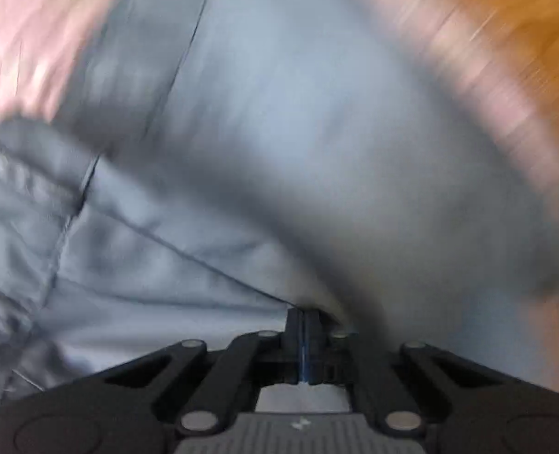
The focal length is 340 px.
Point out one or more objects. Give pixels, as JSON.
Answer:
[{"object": "elastic waistband", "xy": [14, 185]}]

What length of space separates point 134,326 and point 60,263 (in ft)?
0.163

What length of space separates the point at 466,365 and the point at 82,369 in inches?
6.51

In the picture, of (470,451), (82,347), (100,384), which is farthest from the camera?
(82,347)

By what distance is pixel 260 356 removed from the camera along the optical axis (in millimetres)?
93

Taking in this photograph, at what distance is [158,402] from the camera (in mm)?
63

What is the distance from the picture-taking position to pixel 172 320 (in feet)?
0.478

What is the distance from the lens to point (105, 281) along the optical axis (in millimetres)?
146

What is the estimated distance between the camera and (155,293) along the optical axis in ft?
0.487

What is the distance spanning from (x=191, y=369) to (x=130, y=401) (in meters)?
0.022

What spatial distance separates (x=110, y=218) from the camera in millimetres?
149

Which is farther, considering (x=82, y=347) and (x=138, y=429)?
(x=82, y=347)

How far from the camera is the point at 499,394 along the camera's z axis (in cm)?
5.6

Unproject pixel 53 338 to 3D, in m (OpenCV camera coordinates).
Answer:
(-0.116, 0.055, 0.140)

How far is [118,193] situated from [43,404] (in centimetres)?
11.3

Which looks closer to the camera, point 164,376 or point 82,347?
point 164,376

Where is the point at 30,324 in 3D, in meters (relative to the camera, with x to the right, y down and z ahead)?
(-0.131, 0.049, 0.138)

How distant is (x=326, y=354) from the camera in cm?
9.8
